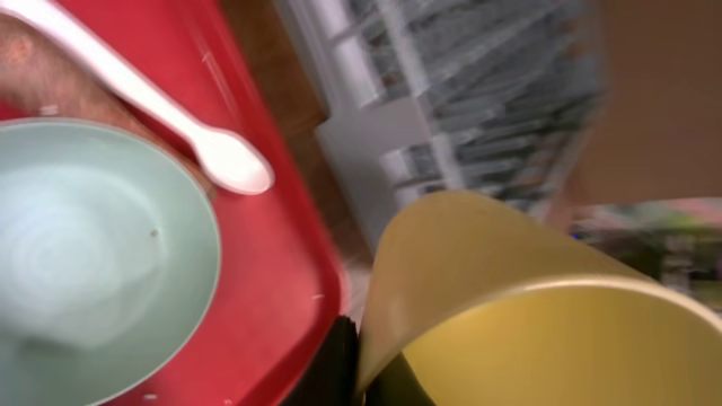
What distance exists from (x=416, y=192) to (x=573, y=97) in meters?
0.41

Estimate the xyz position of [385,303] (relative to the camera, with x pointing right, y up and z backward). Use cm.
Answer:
(0.5, -2.1, -7.8)

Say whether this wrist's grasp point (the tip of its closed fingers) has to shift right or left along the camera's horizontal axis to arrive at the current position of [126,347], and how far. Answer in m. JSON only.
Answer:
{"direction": "left", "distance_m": 0.122}

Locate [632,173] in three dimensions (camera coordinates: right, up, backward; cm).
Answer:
(49.7, 5.7, -66.5)

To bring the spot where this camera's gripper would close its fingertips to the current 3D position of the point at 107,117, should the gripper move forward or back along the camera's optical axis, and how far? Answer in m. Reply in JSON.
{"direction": "forward", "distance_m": 0.081}

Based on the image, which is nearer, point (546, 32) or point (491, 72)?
point (491, 72)

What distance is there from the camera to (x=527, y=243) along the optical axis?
0.07 meters

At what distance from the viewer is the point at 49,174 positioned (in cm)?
17.9

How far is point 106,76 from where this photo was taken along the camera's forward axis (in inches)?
7.41

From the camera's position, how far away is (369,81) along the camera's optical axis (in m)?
0.25

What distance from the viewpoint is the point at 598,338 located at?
9.9cm

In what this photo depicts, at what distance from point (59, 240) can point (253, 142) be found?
122mm

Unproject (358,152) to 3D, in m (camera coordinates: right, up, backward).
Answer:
(-0.002, 0.040, -0.287)

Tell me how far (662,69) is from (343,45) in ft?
1.93

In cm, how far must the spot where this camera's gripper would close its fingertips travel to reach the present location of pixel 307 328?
20.1

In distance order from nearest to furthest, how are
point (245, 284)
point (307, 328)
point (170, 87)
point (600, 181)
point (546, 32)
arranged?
point (170, 87), point (245, 284), point (307, 328), point (546, 32), point (600, 181)

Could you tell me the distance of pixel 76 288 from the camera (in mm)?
184

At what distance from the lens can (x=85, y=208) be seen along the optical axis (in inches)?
7.39

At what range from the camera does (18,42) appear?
0.15m

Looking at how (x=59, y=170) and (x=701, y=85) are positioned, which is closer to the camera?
(x=59, y=170)

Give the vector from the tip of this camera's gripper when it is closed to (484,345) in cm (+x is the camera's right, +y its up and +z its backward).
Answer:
(4.3, -1.5, -2.9)

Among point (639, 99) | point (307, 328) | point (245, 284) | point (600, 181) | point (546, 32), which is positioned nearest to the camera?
point (245, 284)

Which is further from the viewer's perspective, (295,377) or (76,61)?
(295,377)

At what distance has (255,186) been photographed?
24.4 cm

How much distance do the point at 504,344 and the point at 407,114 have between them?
0.535 ft

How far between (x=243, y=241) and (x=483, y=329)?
0.17m

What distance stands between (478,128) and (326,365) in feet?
1.32
